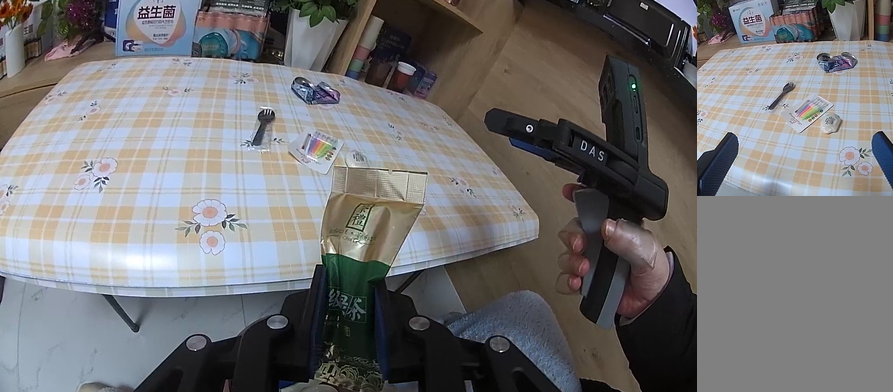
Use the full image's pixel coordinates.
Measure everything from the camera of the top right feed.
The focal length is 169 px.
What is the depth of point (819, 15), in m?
0.747
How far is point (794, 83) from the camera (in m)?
0.487
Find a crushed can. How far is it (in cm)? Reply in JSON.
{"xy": [837, 62], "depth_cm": 51.9}
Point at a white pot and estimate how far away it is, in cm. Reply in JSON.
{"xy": [846, 20], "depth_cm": 62.4}
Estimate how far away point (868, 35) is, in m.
0.643
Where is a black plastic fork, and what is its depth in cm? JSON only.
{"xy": [782, 95], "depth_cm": 45.0}
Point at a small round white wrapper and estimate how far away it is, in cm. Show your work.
Position in the image: (830, 124)
Edges: (820, 123), (840, 123)
Size in the image = 840 - 820 = 20 px
Real size ≈ 4.2 cm
Distance from the camera = focal length × real size / size in the image = 169 × 4.2 / 20 = 35.5 cm
